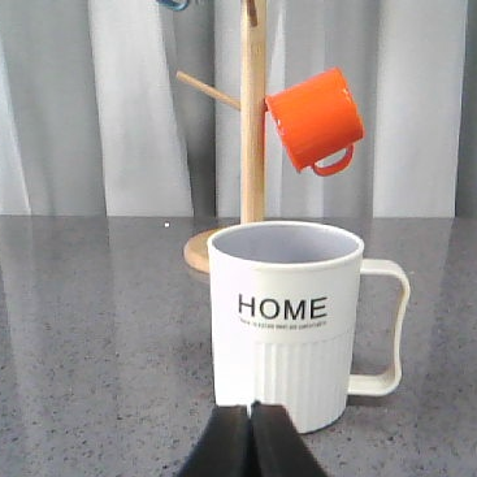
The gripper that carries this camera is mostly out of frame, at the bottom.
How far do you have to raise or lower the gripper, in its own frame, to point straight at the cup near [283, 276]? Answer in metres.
0.026 m down
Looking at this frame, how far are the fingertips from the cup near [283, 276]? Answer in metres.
approx 0.190 m
